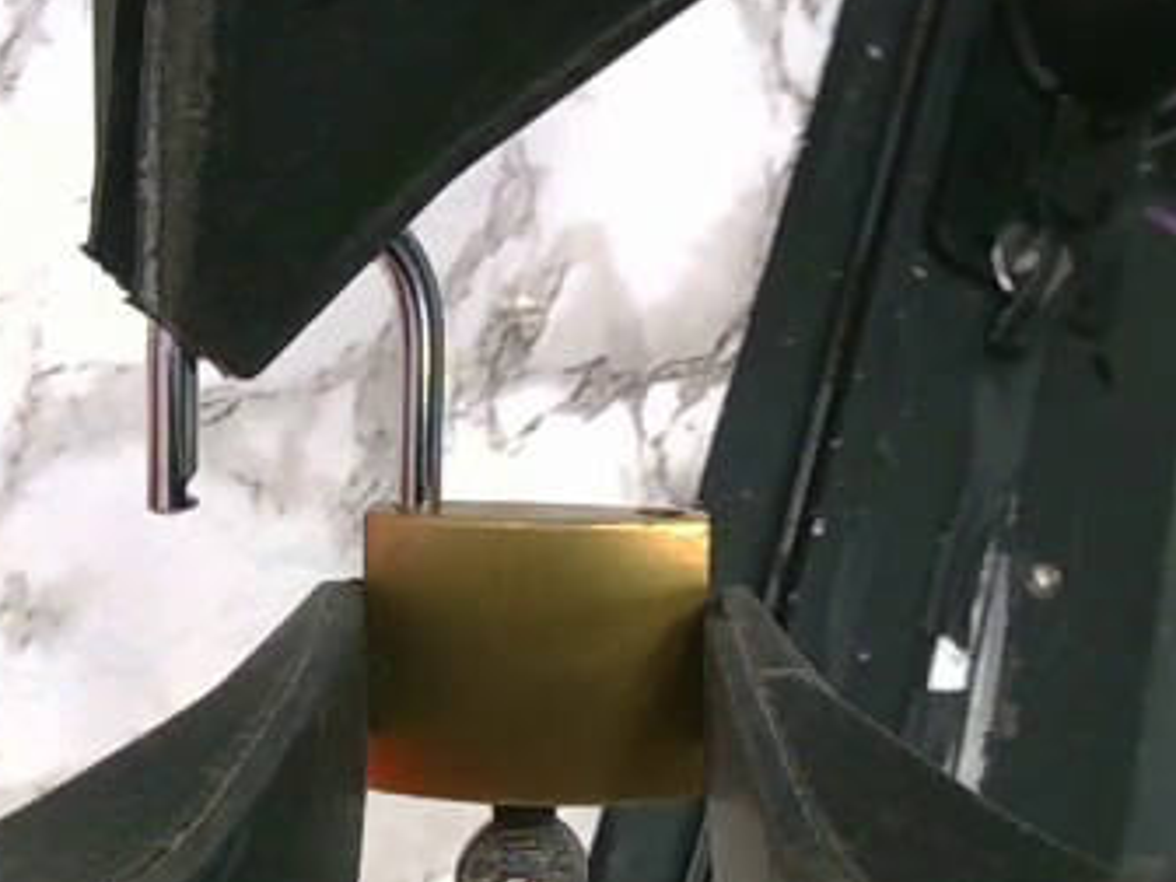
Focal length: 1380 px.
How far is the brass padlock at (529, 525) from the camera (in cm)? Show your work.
Physical size ≈ 3.5 cm
Endpoints: (369, 517), (708, 534)
Size in pixels = √((708 - 369)² + (534 - 517)²) = 339 px
Depth = focal length · physical size / size in pixels = 1380 · 3.5 / 339 = 14.2 cm
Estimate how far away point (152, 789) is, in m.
0.091
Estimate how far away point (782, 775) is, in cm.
9.3
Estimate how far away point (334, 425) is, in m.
0.330
